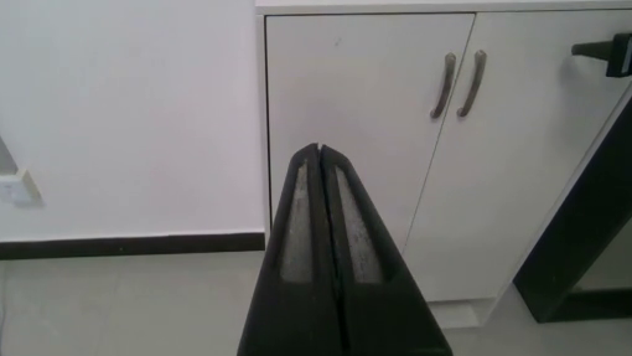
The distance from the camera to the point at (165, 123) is eighty-six centimetres.
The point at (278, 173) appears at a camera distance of fifty-nine centimetres.
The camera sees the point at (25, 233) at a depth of one hundred three centimetres.
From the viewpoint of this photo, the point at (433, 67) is fifty-three centimetres away.
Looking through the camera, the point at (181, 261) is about one hundred twelve centimetres away.
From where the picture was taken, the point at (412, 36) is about forty-nine centimetres away.
